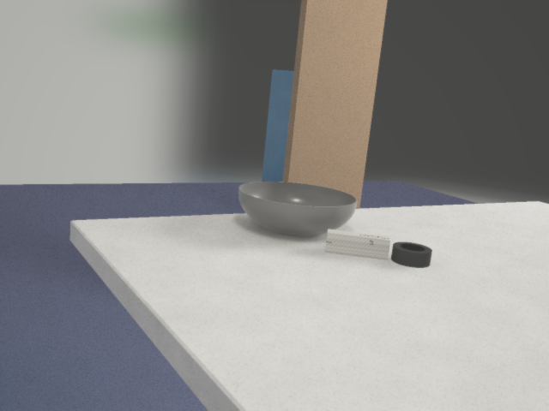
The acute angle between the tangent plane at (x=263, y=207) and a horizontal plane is 81 deg.
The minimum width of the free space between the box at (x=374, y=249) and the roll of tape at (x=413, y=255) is 0.5 cm.
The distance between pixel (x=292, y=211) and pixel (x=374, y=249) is 11.6 cm.
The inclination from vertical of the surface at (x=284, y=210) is 7 deg.
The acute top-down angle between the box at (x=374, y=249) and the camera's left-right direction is 6 deg.
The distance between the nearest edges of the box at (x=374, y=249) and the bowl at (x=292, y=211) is 1.3 cm.
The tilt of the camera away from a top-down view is 78 deg.
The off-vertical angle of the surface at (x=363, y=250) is 0 deg.
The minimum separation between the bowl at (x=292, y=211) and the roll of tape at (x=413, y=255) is 7.6 cm.
